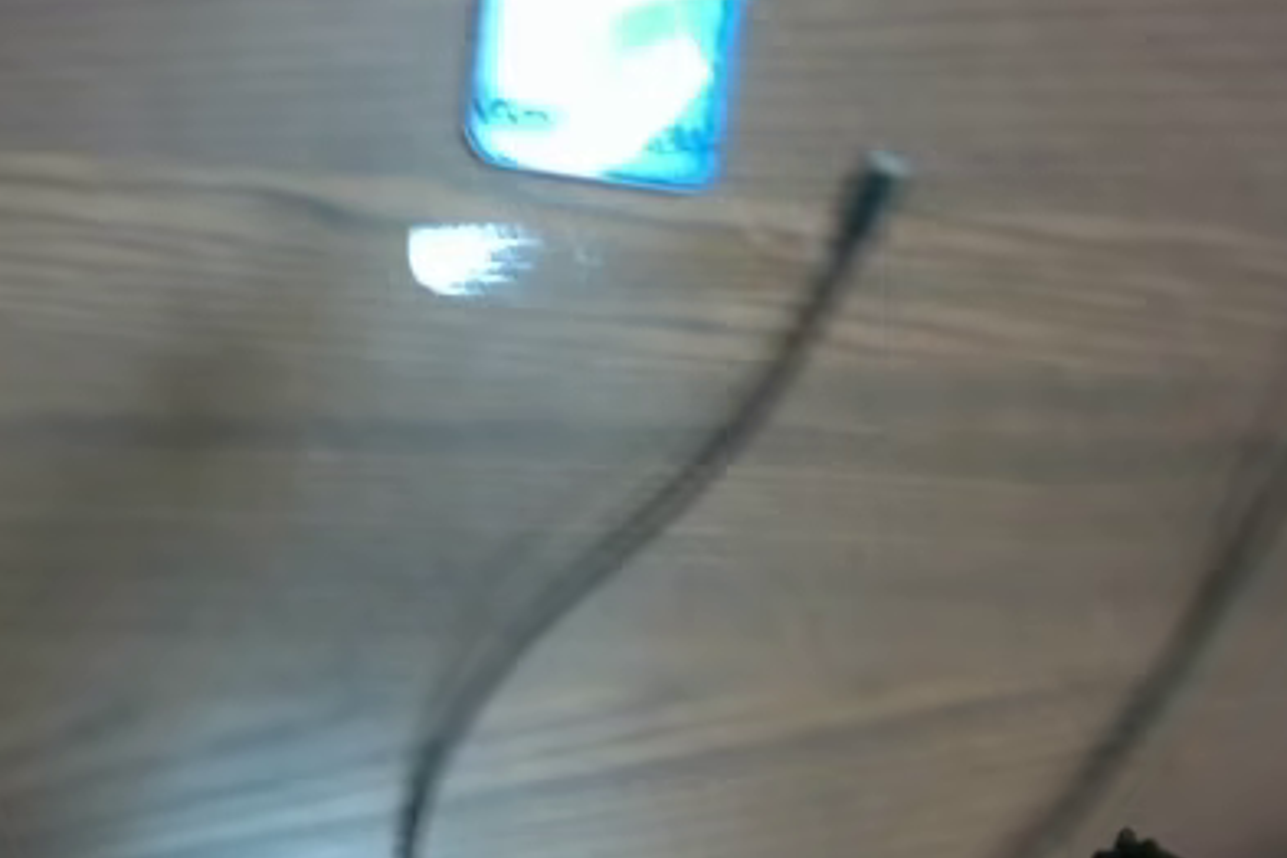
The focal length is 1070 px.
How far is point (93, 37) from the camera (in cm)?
29.6
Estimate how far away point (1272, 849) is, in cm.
42.6
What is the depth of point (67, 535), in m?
0.324
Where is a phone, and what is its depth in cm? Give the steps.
Pixel: (607, 11)
Endpoints: (478, 40), (732, 68)
Span in pixels = √((732 − 478)² + (68 − 40)²) = 256 px
Physical span ≈ 7.7 cm
Distance = focal length × physical span / span in pixels = 1070 × 7.7 / 256 = 32.2 cm
